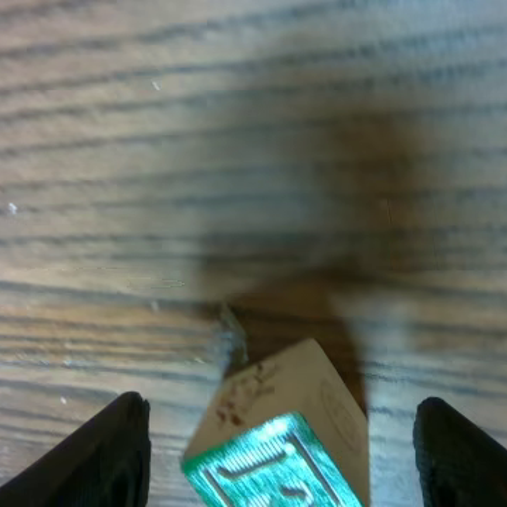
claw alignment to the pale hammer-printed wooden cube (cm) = left 0.3 and down 0.0
